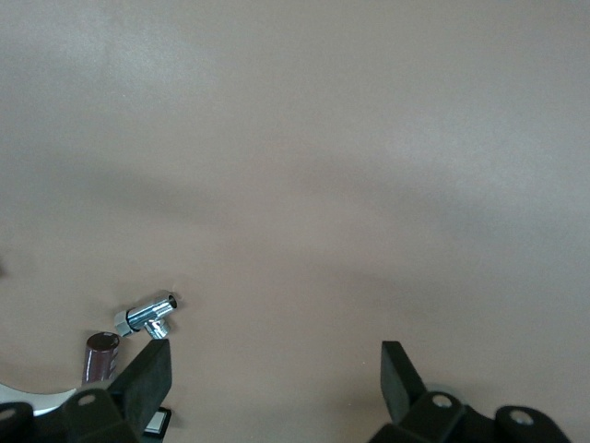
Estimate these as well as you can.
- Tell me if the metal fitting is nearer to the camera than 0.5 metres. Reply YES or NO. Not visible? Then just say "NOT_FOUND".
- YES
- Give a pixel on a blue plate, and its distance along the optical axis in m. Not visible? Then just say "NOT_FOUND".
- NOT_FOUND
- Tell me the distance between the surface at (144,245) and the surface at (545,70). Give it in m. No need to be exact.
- approx. 0.40 metres
